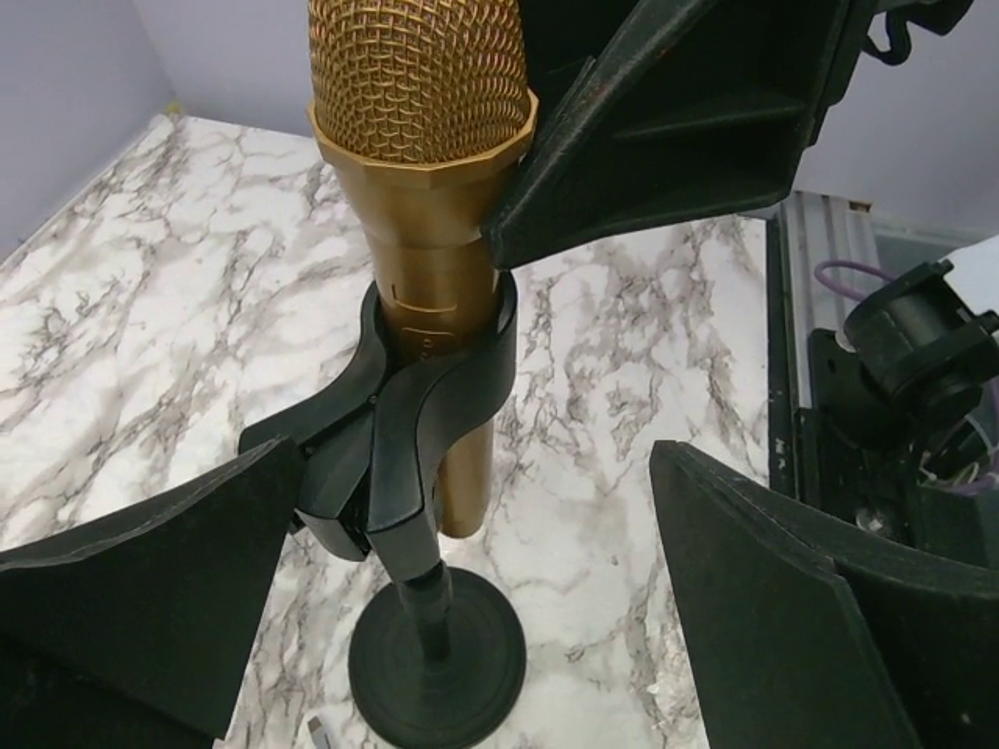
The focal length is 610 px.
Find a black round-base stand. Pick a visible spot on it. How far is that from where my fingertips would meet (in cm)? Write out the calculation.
Where the fingertips would meet: at (477, 459), depth ≈ 14.9 cm
Black round-base stand: at (434, 667), depth ≈ 37.0 cm
Forward = object depth - fingertip depth = 37.0 - 14.9 = 22.1 cm
Right of the fingertips ≈ -3.6 cm
Down from the fingertips ≈ 15.4 cm
Total distance = sqrt(forward^2 + right^2 + down^2) = sqrt(22.1^2 + (-3.6)^2 + 15.4^2) = 27.2 cm
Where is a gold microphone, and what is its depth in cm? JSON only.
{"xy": [425, 108], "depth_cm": 11.4}
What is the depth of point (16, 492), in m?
0.437
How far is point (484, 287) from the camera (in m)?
0.163
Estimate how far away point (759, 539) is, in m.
0.089
